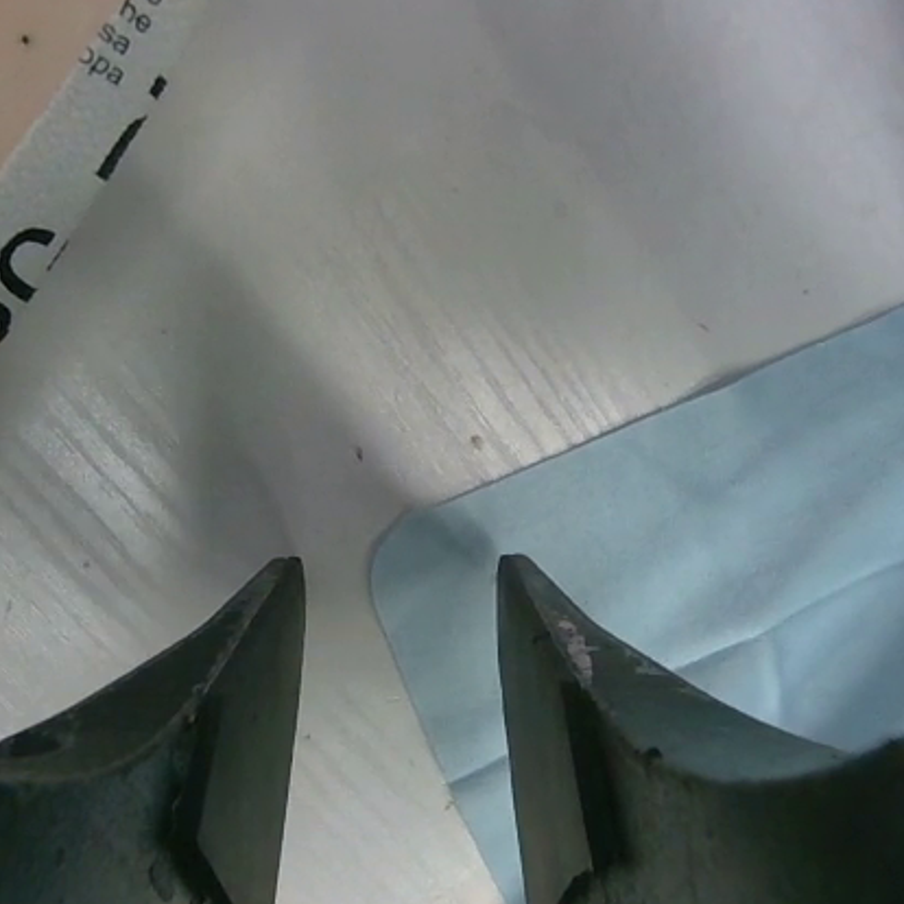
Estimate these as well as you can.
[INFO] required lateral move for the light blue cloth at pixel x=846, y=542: right
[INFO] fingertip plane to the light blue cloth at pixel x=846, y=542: 0.013 meters
